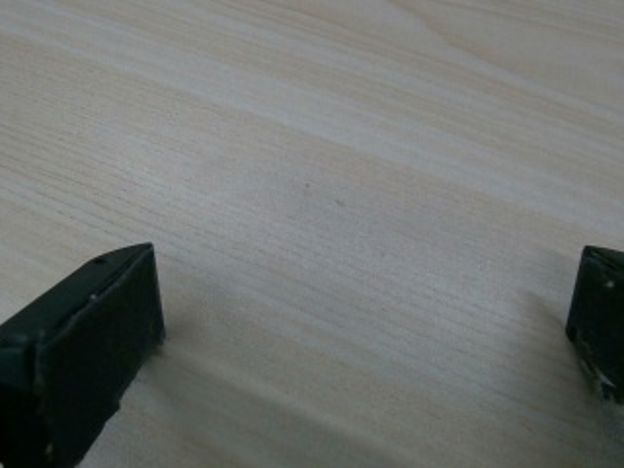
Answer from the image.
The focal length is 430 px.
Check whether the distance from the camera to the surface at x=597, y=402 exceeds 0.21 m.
no
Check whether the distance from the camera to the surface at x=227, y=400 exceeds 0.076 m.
yes
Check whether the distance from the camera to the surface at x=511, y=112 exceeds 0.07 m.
yes
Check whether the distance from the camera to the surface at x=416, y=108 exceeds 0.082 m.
yes
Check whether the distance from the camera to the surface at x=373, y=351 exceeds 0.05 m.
yes
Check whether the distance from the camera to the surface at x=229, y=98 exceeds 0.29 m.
no
